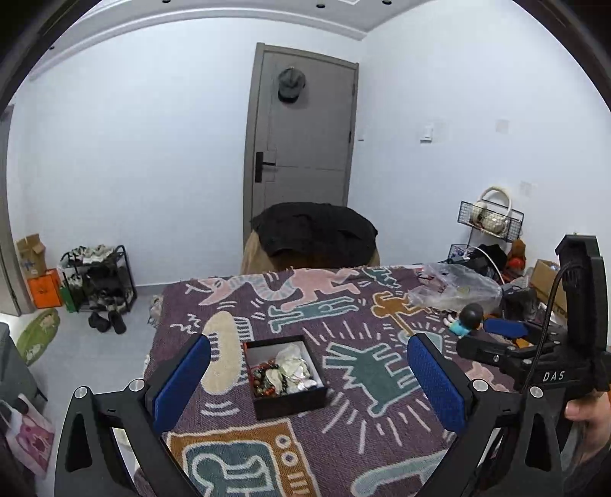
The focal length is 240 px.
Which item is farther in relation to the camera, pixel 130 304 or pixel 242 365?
pixel 130 304

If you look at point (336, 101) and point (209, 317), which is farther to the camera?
point (336, 101)

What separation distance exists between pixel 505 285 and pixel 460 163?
27.32 inches

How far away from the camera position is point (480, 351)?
0.131 m

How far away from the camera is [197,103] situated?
125.4 cm

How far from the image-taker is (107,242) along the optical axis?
138.3 centimetres

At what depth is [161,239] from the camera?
1.576 m

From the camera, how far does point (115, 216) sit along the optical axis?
134.5 centimetres

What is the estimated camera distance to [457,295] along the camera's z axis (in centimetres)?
50.5

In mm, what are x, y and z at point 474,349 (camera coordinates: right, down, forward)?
(126, 63, 137)

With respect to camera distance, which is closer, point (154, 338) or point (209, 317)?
point (154, 338)

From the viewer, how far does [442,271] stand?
0.626 metres

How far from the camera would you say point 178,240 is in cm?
163.9

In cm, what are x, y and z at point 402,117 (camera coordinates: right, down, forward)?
(60.5, -95.0, 119.6)

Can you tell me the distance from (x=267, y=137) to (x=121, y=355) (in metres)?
1.837

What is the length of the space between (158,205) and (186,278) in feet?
2.144

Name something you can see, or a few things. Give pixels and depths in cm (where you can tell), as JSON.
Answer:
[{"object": "shoe rack", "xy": [97, 278]}, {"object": "patterned purple table cover", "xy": [344, 306], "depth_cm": 57.4}, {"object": "black garment", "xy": [316, 233], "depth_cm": 87.2}, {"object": "black open box", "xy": [286, 377], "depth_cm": 32.7}]

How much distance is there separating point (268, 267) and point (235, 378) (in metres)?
0.498
